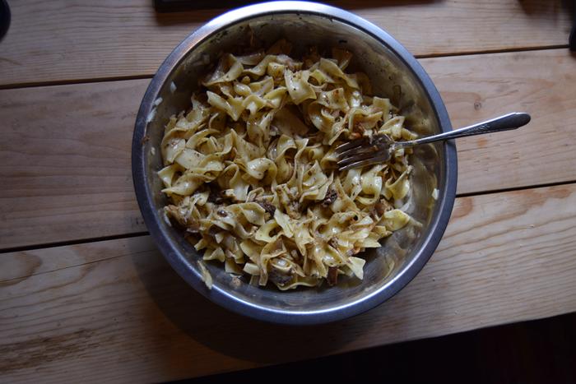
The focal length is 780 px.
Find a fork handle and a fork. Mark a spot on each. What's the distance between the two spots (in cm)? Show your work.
Fork handle: at (475, 128), depth ≈ 70.1 cm
Fork: at (389, 146), depth ≈ 73.5 cm
Gap in the image plane ≈ 7.4 cm
Depth gap = 73.5 - 70.1 = 3.4 cm
Distance = sqrt(gap in the image plane^2 + depth gap^2) = sqrt(7.4^2 + 3.4^2) = 8.1 cm
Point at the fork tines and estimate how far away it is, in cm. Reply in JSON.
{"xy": [359, 153], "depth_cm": 74.4}
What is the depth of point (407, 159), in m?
0.752
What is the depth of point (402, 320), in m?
0.771
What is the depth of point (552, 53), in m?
0.828
